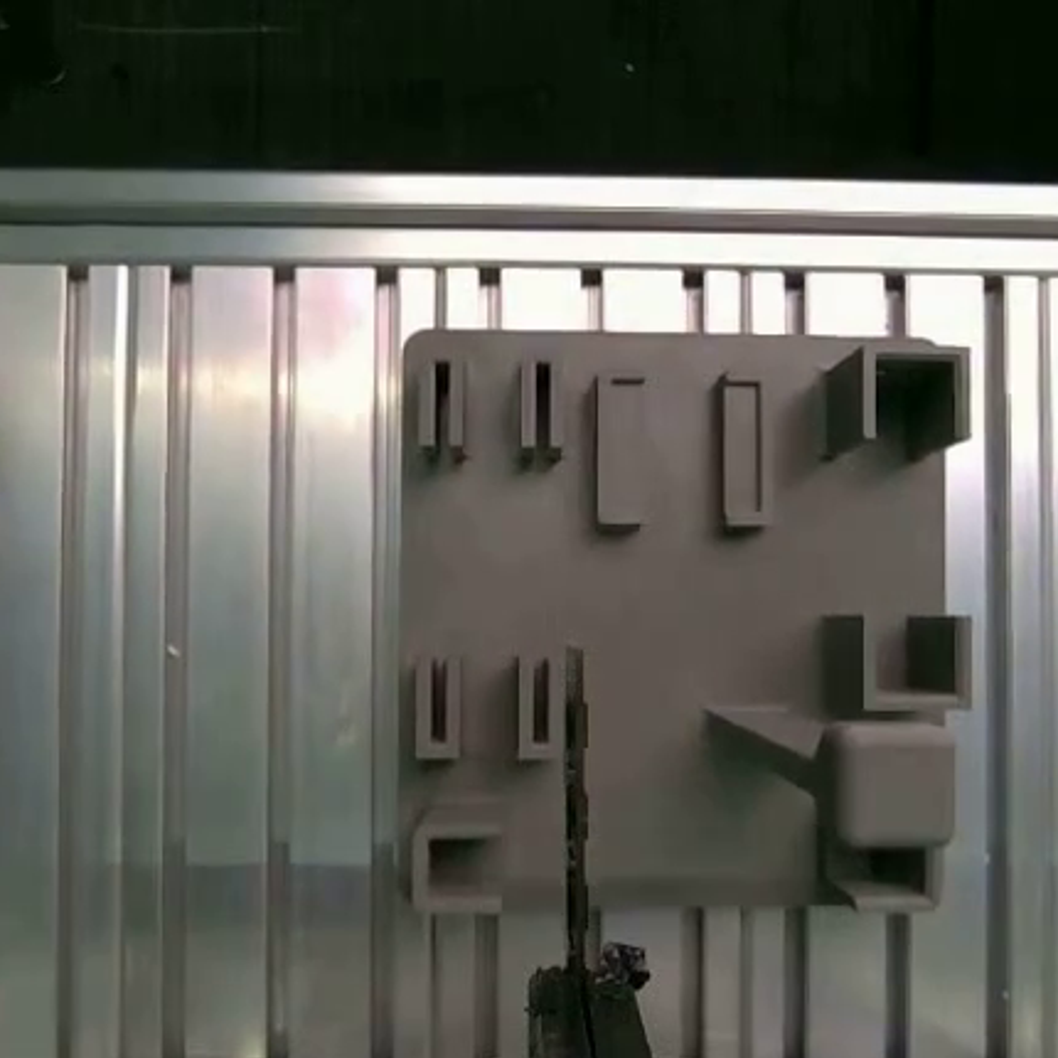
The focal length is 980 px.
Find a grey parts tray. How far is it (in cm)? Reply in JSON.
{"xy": [704, 510], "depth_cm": 37.0}
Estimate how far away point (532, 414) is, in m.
0.35
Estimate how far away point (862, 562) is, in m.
0.37
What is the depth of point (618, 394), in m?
0.36
